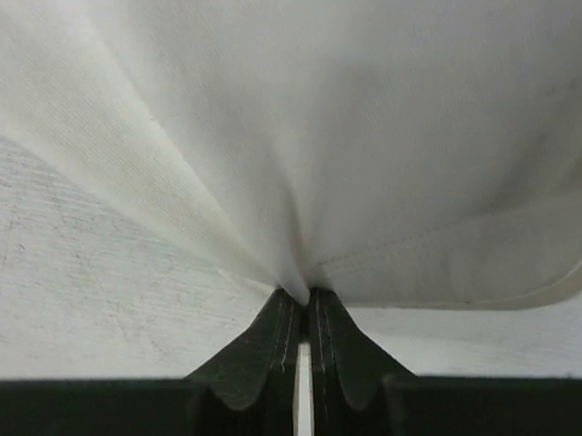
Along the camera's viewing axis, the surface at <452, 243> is 12.3 centimeters out.
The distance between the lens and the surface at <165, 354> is 20.0 centimeters.
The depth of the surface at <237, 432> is 4.4 centimeters.
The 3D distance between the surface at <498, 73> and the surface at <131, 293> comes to 13.3 centimeters.
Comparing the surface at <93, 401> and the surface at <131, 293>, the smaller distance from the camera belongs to the surface at <93, 401>.
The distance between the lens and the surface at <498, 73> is 8.7 centimeters.
